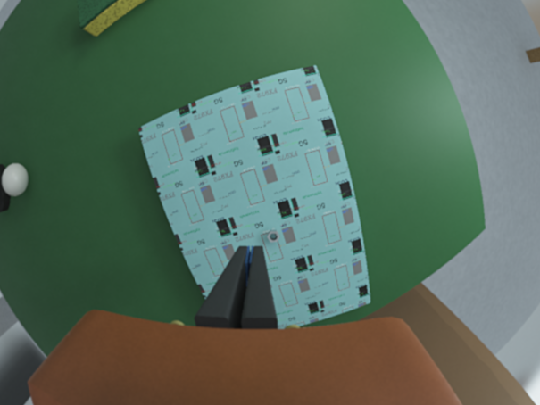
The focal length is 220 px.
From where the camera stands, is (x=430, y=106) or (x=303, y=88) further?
(x=430, y=106)

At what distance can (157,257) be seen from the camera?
220mm

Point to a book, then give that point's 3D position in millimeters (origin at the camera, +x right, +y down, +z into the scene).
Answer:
(261, 185), at (-7, -14, 184)

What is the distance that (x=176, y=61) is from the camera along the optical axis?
17.8cm

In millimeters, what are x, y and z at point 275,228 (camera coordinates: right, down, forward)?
(5, 23, 192)

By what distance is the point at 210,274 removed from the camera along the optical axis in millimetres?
201

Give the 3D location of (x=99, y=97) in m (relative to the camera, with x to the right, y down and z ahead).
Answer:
(-0.193, -0.120, 0.181)

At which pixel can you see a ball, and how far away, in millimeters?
(19, 179), 168 millimeters

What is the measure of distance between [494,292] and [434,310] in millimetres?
2267

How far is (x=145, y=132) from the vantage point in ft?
0.563

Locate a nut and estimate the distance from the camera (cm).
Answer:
(273, 239), 19.1 cm

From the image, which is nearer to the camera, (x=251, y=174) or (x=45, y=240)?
(x=251, y=174)

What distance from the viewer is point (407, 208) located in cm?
21.3

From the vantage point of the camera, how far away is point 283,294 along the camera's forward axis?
0.206 metres

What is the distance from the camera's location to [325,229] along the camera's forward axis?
193mm

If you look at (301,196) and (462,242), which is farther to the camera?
(462,242)

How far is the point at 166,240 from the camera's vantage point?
8.51 inches

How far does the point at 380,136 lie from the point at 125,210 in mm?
279

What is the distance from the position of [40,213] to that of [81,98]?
7.38 inches

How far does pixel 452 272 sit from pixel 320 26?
1.902m
